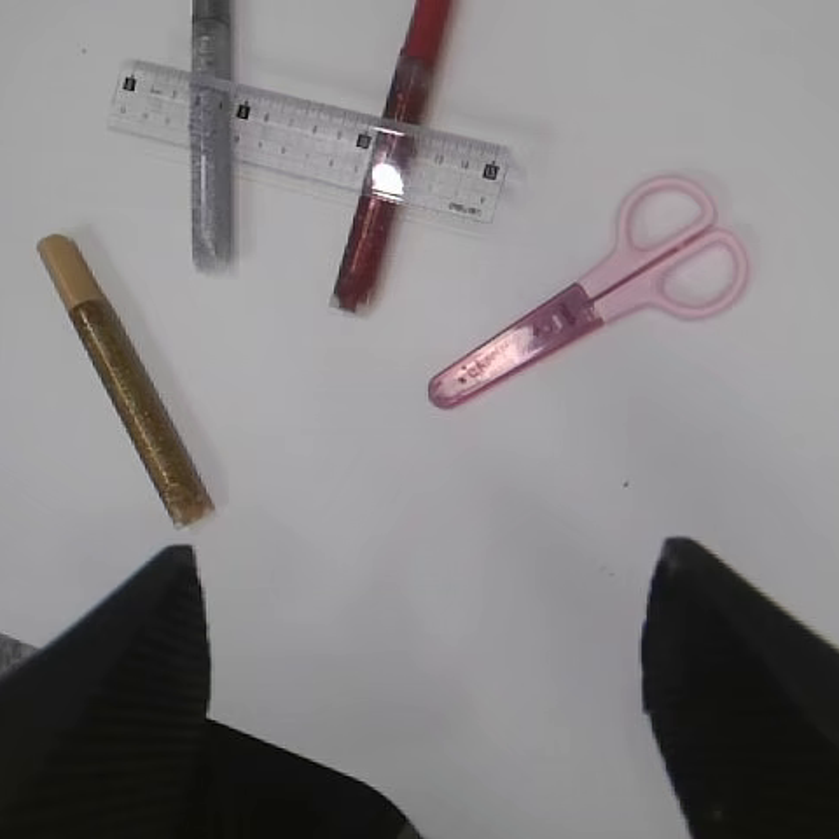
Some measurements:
the pink scissors at pixel [582, 317] L/R of the gripper: right
remaining gripper advance to the pink scissors at pixel [582, 317] (centimetres): 19.2
